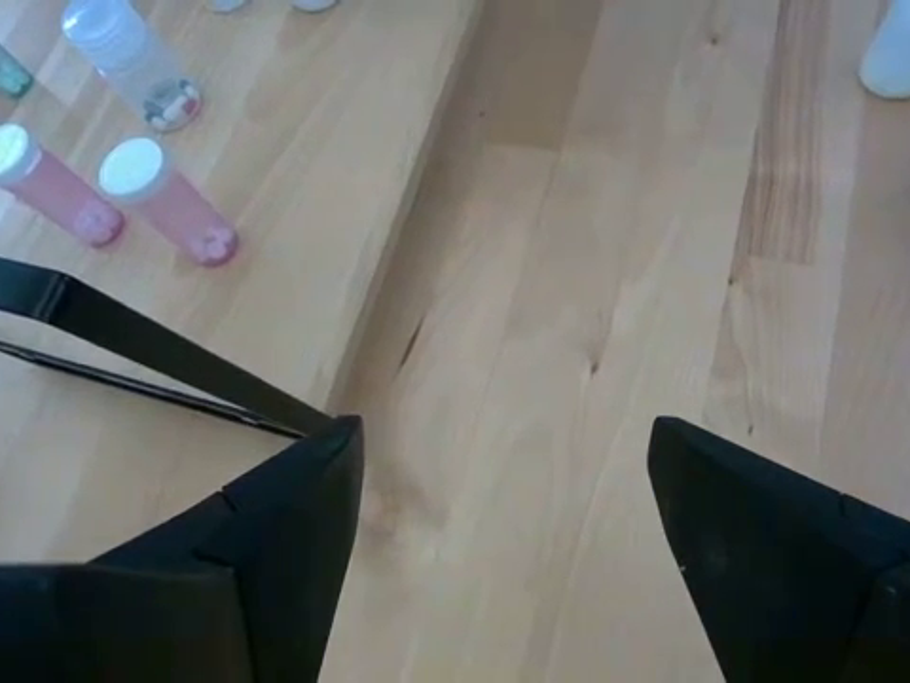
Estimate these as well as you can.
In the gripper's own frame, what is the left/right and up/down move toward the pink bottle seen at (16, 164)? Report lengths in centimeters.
left: 18.8 cm, up: 4.1 cm
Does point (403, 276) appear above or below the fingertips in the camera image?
above
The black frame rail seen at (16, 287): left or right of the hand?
left
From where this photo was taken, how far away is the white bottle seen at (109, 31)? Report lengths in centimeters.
27.1 cm
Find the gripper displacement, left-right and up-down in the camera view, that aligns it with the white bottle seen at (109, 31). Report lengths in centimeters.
left: 16.3 cm, up: 9.5 cm
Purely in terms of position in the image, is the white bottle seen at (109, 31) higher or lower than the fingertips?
higher
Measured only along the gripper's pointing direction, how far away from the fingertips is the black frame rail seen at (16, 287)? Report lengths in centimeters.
2.8 cm
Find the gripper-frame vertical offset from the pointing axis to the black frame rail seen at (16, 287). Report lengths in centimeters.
up: 2.3 cm
